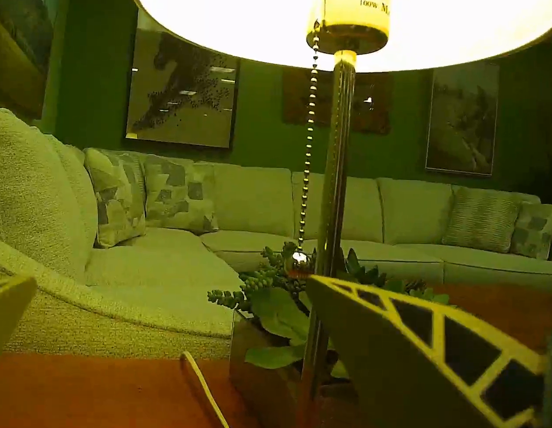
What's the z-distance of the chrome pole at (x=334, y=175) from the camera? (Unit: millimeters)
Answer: 244 millimeters or so.
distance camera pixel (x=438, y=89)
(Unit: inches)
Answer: Its depth is about 138.8 inches.
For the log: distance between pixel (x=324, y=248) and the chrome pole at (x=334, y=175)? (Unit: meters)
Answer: approx 0.041 meters
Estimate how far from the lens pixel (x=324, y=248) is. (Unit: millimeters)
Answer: I'd say 248 millimeters.
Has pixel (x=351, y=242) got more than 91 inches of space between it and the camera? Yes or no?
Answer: Yes
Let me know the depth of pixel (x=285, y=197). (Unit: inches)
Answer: Roughly 110.1 inches from the viewpoint.
